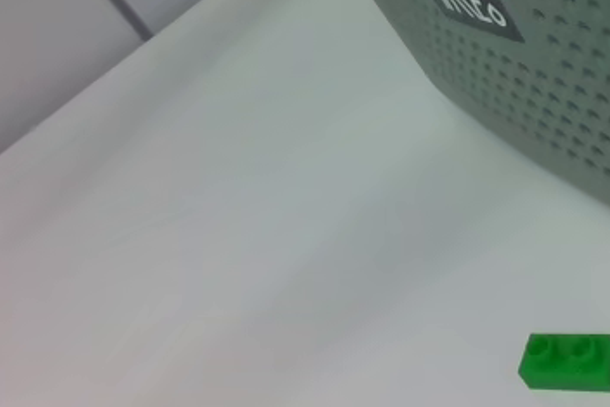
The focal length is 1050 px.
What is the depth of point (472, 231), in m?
0.425
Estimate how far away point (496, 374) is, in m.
0.361
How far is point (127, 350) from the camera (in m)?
0.484
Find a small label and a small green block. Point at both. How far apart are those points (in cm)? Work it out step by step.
Small label: at (472, 6), depth: about 34.6 cm
Small green block: at (557, 362), depth: about 34.0 cm
Offset in the image plane: about 11.9 cm
Depth offset = 34.6 - 34.0 = 0.6 cm
Straight-line distance = sqrt(offset in the image plane^2 + depth offset^2) = sqrt(11.9^2 + 0.6^2) = 11.9 cm
